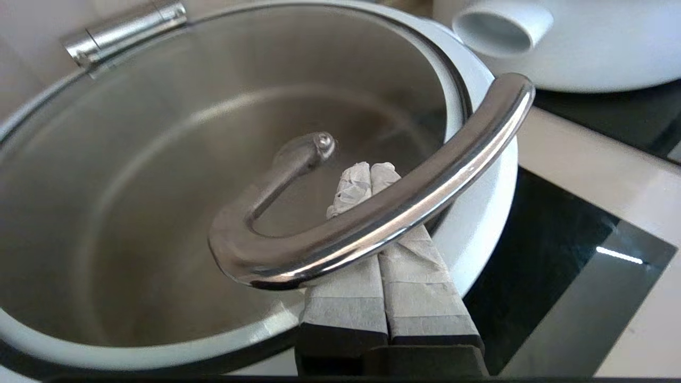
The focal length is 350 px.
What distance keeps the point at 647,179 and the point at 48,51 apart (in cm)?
54.3

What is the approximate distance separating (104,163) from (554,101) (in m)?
0.434

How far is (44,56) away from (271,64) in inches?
8.06

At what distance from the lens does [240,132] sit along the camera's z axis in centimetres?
34.5

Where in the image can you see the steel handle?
[404, 207]

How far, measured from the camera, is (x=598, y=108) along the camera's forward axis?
0.347 m

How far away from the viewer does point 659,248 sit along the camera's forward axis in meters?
0.255

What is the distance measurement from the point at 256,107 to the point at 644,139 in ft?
1.207

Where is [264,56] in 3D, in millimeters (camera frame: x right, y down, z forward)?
(-72, -133, 324)

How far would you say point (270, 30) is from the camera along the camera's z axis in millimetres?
308

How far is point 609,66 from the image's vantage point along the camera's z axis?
1.061 ft

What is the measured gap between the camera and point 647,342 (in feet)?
0.718

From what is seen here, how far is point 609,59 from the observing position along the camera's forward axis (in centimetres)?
31.8

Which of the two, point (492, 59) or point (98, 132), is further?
point (492, 59)

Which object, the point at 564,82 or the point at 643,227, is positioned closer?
the point at 643,227

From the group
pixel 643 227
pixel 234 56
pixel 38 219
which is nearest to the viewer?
pixel 38 219

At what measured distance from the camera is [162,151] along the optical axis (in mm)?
320

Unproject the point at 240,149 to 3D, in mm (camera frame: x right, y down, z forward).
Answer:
(-100, -48, 343)
